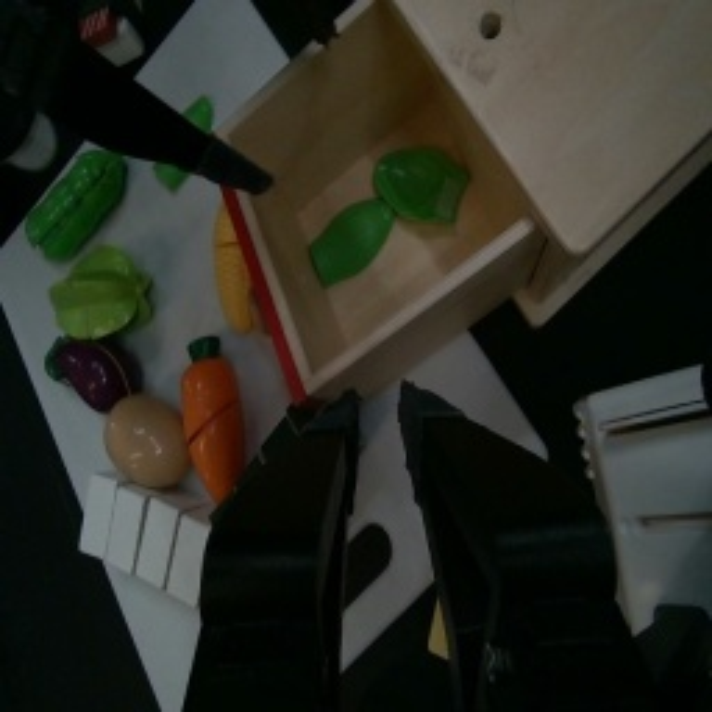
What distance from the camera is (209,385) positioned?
0.270 metres

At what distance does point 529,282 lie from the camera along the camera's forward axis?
24.9cm

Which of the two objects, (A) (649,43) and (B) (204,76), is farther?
(B) (204,76)

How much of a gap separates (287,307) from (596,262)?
0.183 m

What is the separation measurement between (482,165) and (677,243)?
0.128 m

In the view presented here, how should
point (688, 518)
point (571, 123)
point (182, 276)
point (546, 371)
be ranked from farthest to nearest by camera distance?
point (182, 276) → point (546, 371) → point (571, 123) → point (688, 518)

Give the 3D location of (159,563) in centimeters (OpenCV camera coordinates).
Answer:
(-11.9, 9.4, 26.1)

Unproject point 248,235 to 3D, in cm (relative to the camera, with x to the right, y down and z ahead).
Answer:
(-5.4, -4.4, 21.5)

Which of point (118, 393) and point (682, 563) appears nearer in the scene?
point (682, 563)

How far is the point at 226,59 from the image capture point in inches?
13.31

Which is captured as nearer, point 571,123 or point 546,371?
point 571,123

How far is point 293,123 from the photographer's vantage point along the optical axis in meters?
0.234

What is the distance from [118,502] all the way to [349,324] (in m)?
0.166

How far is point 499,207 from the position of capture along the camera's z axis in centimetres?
23.2

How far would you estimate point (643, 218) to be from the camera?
0.826 feet

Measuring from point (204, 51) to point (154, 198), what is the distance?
0.318 ft

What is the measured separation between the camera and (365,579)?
27.0 centimetres

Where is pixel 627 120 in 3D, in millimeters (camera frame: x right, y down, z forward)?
(99, -64, 159)

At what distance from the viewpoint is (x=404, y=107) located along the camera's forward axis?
0.274 m

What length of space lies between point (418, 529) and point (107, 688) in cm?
23.8

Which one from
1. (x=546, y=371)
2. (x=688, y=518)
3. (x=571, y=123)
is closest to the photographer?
(x=688, y=518)

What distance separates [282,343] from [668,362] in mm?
216

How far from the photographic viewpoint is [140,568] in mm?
263
